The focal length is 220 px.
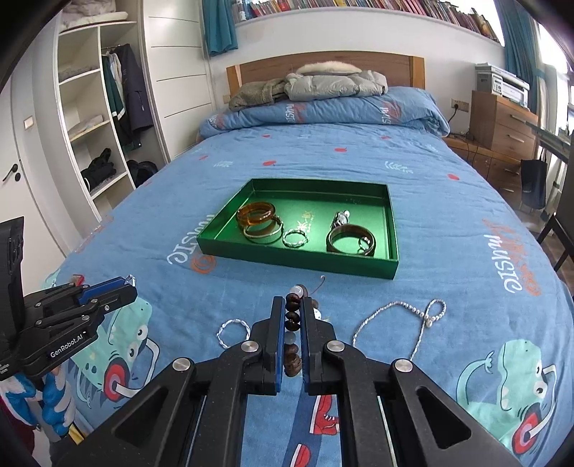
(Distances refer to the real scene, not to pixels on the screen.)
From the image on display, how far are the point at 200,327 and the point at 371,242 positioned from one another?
0.870 ft

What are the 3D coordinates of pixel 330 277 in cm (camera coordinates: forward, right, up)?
(28.7, 5.1, -4.2)

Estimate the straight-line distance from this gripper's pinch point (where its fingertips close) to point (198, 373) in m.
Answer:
0.076

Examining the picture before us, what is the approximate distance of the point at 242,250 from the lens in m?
0.315

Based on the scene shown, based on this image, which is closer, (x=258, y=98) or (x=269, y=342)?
(x=269, y=342)

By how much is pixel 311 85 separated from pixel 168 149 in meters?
1.057

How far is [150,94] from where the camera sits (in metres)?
1.002

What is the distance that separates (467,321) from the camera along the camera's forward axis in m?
0.199

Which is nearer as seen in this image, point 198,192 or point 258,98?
point 198,192

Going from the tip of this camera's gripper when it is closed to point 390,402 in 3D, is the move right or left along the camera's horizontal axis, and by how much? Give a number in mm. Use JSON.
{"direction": "right", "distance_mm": 30}

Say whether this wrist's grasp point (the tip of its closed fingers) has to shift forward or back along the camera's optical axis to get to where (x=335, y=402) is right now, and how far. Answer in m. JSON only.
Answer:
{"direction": "forward", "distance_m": 0.040}

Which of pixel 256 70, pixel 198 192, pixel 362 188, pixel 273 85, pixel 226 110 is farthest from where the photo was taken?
pixel 256 70

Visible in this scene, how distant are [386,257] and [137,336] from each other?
0.382 metres

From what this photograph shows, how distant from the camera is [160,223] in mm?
458

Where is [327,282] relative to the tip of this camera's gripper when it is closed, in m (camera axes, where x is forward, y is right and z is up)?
(0.151, 0.044, -0.012)

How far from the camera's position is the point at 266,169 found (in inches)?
24.01

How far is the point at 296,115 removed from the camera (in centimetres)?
111.0

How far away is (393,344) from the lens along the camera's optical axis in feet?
0.670

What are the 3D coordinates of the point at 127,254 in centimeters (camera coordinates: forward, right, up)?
(38.4, -35.8, -2.0)

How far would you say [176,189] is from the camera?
2.007 feet

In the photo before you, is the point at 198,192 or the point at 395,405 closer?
the point at 395,405

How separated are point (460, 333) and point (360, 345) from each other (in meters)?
0.129

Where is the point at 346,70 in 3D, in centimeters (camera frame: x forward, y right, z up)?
(103.5, 33.7, 109.1)

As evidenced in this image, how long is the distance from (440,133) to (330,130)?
70.8cm

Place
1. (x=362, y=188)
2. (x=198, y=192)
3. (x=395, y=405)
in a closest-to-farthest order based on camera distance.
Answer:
(x=395, y=405), (x=362, y=188), (x=198, y=192)

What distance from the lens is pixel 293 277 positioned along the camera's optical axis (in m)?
0.293

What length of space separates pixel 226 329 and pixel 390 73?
1796 mm
